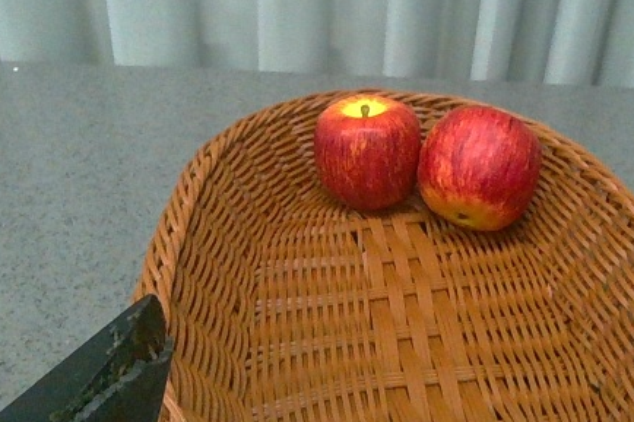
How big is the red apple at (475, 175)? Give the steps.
Real size ≈ 6.8 cm
Endpoints: (460, 223), (497, 110)
Size in pixels = sqrt((497 - 460)^2 + (223 - 110)^2) = 119 px
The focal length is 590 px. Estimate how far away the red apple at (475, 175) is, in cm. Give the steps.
Depth = focal length * real size / size in pixels = 590 * 6.8 / 119 = 33.7 cm
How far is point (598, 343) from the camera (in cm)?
27.5
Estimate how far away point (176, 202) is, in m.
0.296
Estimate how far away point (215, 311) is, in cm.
26.9
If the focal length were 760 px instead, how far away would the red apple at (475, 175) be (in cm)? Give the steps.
Depth = focal length * real size / size in pixels = 760 * 6.8 / 119 = 43.4 cm
